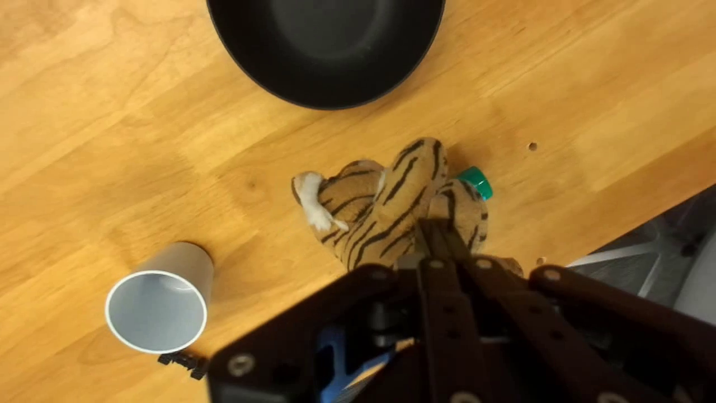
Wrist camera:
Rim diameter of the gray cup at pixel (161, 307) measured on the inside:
0.071 m
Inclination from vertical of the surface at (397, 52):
23 degrees
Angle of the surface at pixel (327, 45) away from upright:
86 degrees
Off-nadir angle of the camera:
20 degrees
